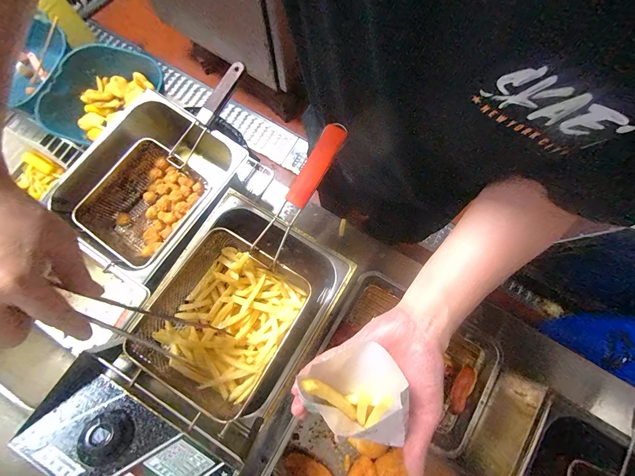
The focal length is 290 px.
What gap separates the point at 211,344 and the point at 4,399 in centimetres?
36.8

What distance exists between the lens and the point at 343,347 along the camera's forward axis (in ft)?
1.001

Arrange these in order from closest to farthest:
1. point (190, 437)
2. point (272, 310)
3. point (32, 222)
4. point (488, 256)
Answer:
point (32, 222) < point (488, 256) < point (190, 437) < point (272, 310)

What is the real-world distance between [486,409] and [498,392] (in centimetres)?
4.2

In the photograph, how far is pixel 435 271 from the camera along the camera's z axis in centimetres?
32.4

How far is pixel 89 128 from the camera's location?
2.355ft

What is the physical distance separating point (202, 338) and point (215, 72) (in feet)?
5.526

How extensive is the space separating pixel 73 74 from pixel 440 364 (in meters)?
0.966

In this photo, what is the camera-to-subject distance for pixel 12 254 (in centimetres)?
20.4

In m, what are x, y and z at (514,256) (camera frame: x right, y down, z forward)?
(0.217, 0.020, 0.315)

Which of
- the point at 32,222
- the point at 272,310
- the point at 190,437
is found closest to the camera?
the point at 32,222

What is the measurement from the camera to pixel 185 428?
1.274 ft

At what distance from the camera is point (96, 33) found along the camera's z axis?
169.4cm

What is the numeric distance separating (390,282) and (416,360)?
402mm

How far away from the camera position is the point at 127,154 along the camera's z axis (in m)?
0.575

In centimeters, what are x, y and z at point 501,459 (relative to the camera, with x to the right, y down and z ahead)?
(31.9, 38.5, 49.7)

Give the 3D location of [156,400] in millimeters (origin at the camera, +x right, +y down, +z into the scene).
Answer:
(-225, 227, 399)

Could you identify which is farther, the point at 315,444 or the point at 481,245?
the point at 315,444

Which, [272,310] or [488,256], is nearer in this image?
[488,256]

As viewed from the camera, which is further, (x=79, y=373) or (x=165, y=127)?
(x=165, y=127)

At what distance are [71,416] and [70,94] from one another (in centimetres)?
72.5

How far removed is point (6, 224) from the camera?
0.684 feet

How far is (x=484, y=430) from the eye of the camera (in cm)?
55.4
